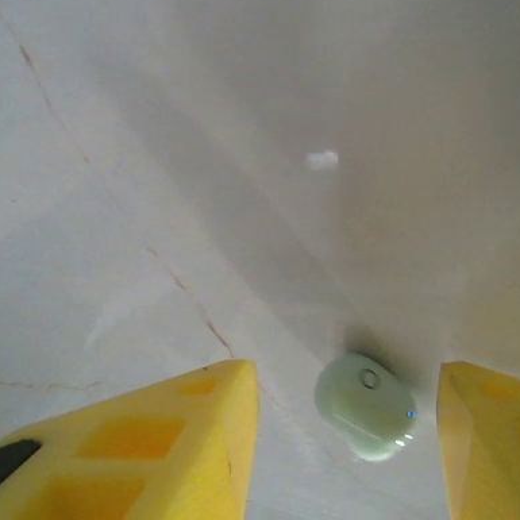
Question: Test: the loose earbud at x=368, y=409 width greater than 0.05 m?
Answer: No

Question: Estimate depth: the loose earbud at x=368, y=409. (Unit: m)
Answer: It's 0.100 m away.

